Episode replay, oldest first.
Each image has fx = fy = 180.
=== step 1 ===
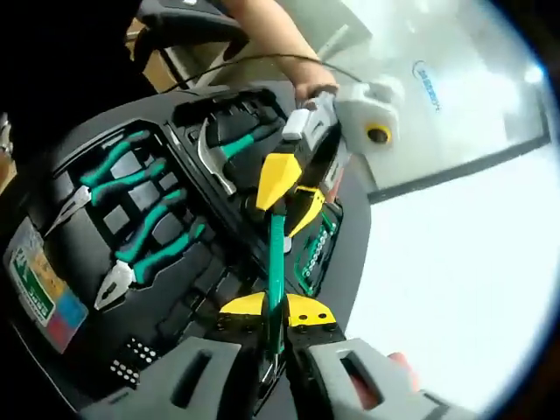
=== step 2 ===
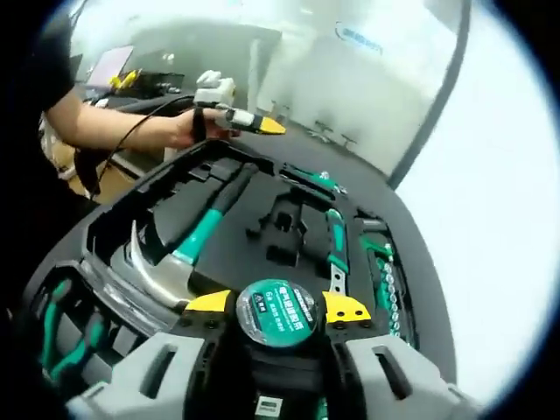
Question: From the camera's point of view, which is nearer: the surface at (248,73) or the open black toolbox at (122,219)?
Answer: The open black toolbox at (122,219)

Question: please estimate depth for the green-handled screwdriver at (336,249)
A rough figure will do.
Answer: Approx. 205 mm

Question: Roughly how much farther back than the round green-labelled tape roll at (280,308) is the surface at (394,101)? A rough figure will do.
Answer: Approx. 490 mm

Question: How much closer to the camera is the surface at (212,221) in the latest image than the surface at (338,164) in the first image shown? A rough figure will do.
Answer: 28 mm

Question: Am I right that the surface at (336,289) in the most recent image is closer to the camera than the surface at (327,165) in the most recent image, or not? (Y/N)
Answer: Y

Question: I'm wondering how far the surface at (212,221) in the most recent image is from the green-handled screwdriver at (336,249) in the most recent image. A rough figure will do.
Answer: Approx. 140 mm

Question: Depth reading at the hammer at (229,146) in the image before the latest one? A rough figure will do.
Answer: Approx. 241 mm

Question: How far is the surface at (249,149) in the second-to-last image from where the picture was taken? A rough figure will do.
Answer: Approx. 263 mm

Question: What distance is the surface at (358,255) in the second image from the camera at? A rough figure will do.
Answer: Approx. 213 mm

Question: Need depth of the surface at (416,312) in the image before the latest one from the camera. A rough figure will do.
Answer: Approx. 327 mm

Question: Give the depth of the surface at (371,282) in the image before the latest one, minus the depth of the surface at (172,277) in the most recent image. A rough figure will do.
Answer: 408 mm

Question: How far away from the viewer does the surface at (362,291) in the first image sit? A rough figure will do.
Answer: Approx. 512 mm

